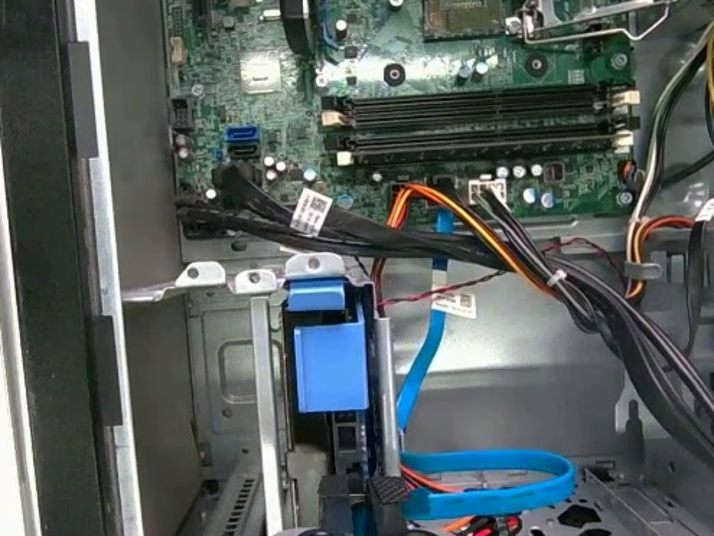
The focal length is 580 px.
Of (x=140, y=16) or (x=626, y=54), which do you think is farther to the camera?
(x=626, y=54)

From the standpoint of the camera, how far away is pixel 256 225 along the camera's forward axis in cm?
25.4

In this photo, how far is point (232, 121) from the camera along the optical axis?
306 mm

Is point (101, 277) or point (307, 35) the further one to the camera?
point (307, 35)

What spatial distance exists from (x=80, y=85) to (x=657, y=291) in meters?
0.268

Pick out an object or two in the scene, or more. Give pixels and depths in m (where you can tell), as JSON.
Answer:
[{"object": "disk", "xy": [329, 365], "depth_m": 0.171}, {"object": "mainboard", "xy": [470, 91], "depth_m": 0.305}, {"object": "blue ribbon cable", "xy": [499, 500]}]

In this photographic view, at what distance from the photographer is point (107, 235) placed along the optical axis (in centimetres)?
15.7

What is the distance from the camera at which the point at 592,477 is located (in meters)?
0.317

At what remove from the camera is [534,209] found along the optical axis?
314mm

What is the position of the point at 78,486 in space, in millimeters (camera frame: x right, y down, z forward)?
(-78, 61, 153)

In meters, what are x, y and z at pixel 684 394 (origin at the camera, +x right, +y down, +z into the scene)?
(0.133, 0.051, 0.238)

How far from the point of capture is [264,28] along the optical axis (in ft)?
1.001

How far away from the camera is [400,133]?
12.08 inches

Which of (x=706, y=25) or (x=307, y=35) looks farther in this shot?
(x=706, y=25)

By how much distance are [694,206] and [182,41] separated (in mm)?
293

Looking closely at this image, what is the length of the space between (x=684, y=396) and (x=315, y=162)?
203 mm

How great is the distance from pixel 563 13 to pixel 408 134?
0.103 meters

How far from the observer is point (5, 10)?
14.8 cm
